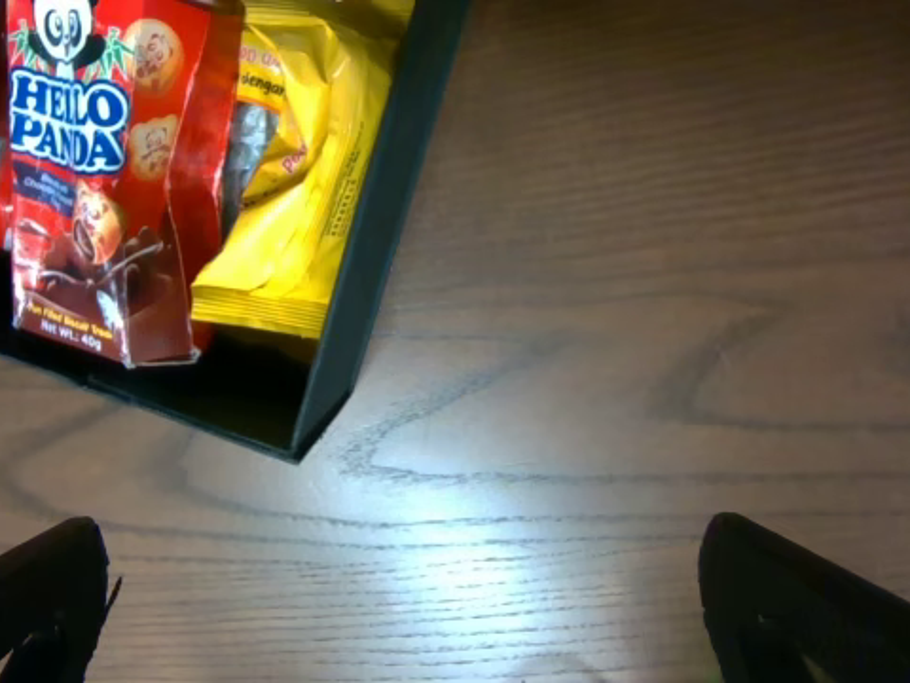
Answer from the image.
Q1. How close are the fingertips to the Hello Panda packet located at (124,69), distance-wise? No need to be exact.
A1. Around 6 inches

Q2. From the wrist camera view, is the yellow packet located at (296,239) on the gripper's left side? True or false?
A2. True

